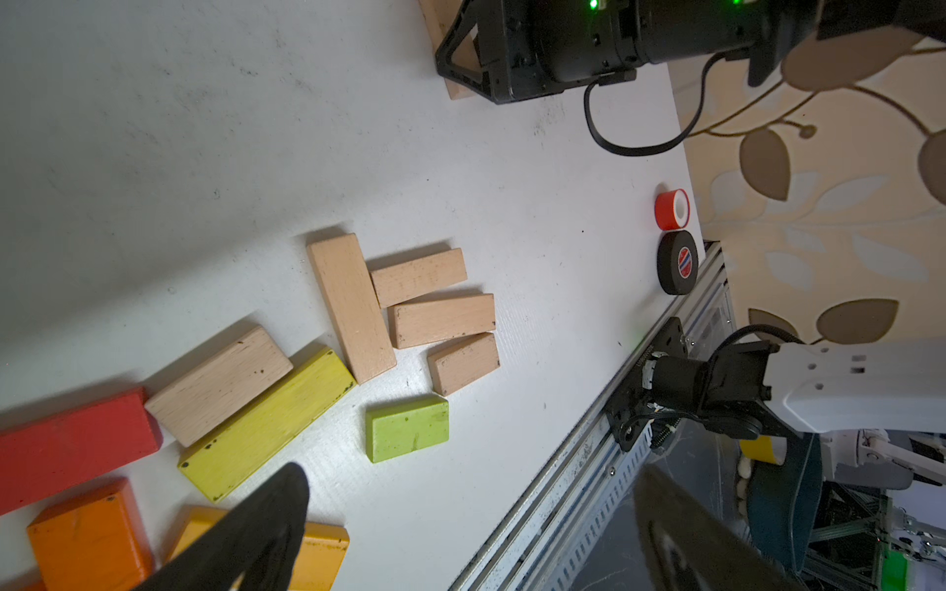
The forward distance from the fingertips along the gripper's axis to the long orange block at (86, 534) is 2 centimetres.
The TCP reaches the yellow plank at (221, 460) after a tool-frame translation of 13 centimetres left, 6 centimetres down and 6 centimetres forward.
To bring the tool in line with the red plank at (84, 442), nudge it left.
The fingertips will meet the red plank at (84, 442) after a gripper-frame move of 17 centimetres left, 3 centimetres down and 4 centimetres forward.
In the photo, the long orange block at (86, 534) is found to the left of the gripper.
